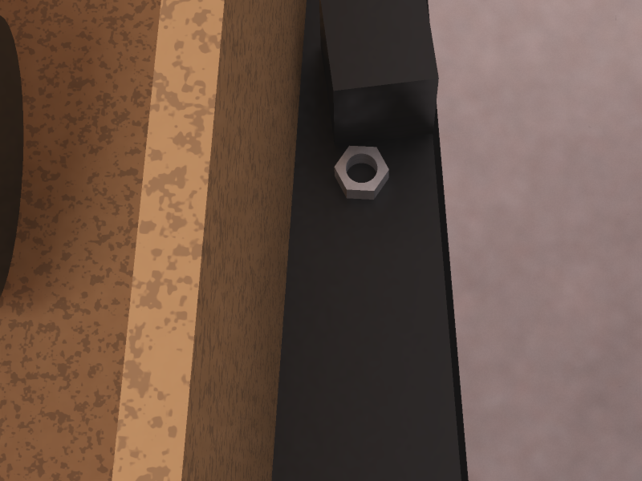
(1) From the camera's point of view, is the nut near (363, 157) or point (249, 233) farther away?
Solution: nut near (363, 157)
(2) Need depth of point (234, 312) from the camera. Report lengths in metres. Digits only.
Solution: 0.330
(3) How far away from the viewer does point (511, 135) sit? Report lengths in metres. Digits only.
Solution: 1.198
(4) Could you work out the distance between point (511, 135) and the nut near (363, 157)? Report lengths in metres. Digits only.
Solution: 0.705
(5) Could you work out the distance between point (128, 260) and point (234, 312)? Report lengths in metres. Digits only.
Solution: 0.169
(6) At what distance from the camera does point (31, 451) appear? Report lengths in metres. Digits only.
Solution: 0.478
